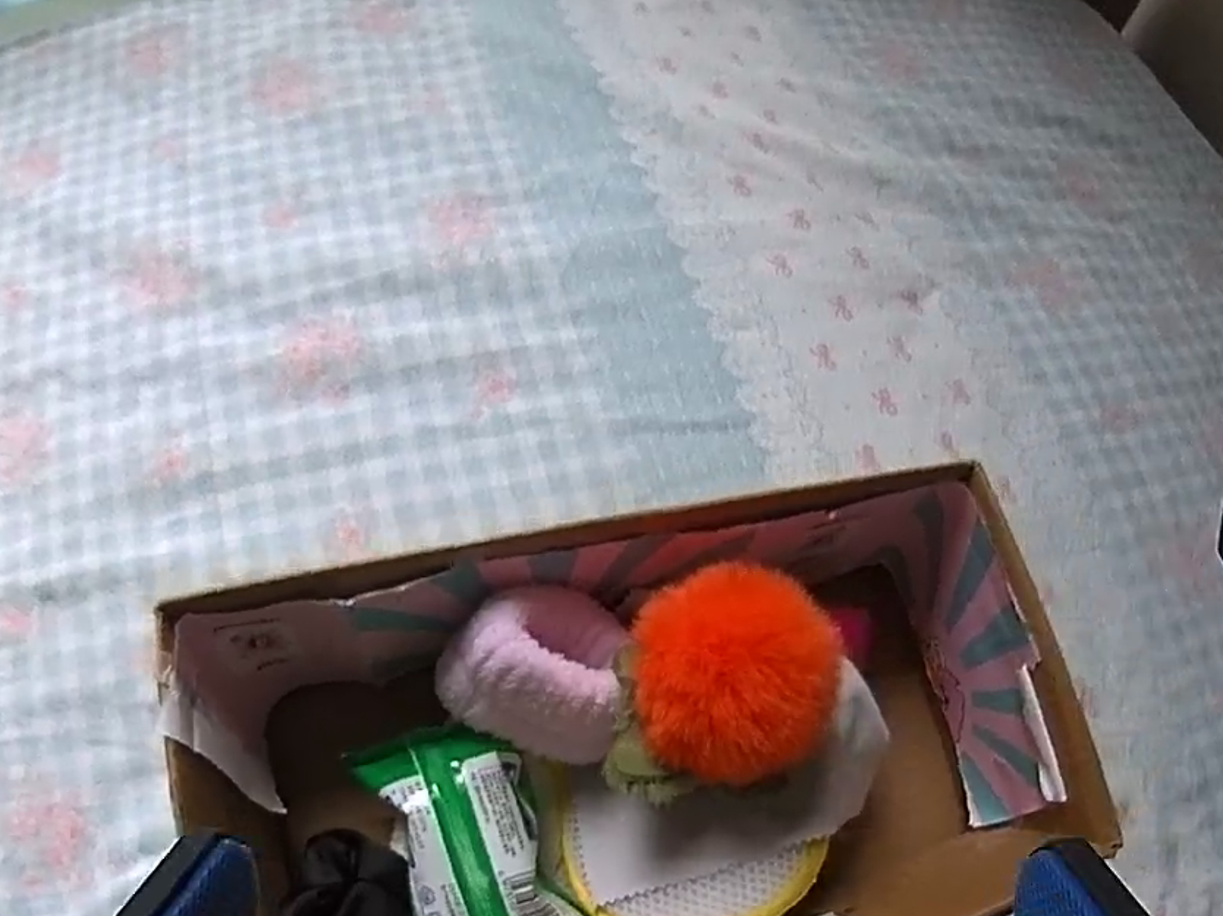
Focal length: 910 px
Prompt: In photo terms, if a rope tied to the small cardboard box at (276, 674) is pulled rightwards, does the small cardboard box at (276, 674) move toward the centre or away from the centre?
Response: toward the centre

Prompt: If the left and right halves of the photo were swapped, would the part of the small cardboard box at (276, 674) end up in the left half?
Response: no

